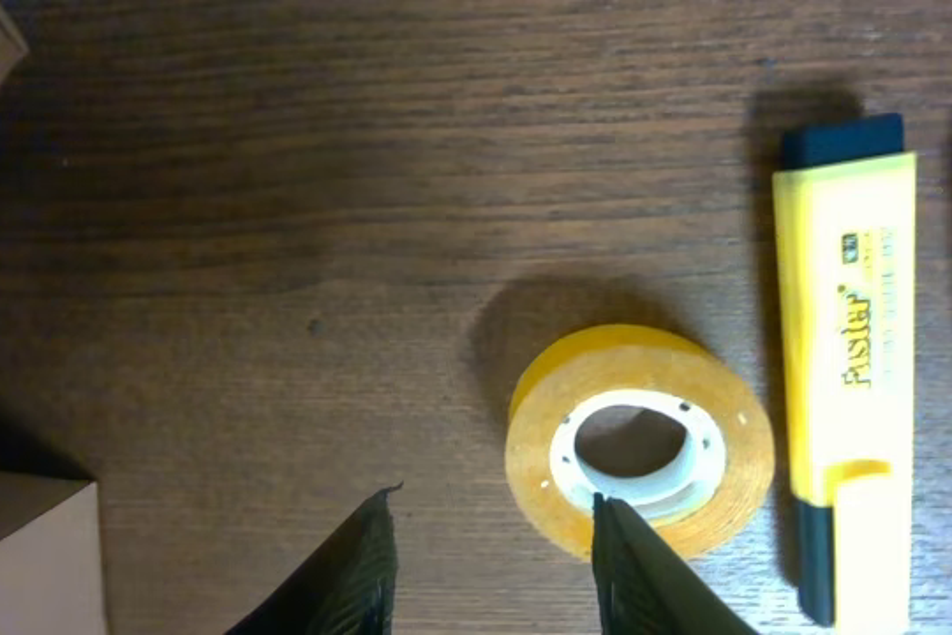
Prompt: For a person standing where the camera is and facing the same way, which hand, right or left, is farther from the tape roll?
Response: left

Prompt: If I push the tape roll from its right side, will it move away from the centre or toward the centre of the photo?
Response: toward the centre

